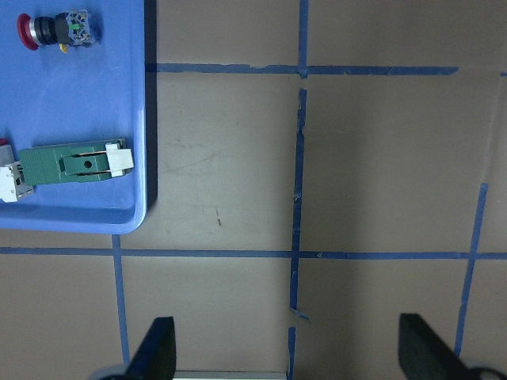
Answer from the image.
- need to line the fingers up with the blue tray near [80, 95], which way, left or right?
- I'm going with left.
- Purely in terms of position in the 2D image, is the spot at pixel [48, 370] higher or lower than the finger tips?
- In the 2D image, the spot at pixel [48, 370] appears lower than the finger tips.
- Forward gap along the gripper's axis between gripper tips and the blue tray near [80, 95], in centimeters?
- 30.0 centimeters along the approach axis.
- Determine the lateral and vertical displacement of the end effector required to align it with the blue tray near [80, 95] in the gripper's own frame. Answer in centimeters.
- Shift 22.7 centimeters left and 14.1 centimeters up.
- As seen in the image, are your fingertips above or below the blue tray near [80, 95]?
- The fingertips appear below the blue tray near [80, 95] in the image.
